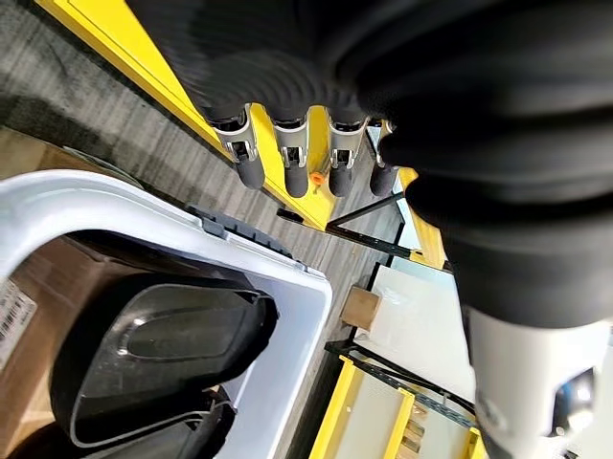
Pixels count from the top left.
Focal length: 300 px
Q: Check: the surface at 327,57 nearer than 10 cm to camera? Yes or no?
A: Yes.
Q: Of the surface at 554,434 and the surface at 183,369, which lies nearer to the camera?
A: surface at 554,434
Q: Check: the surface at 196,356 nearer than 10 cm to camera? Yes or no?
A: No.
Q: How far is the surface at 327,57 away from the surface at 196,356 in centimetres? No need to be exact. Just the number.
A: 32
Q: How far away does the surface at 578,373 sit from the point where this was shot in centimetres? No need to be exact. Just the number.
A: 7
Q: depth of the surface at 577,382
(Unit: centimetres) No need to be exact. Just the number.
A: 7
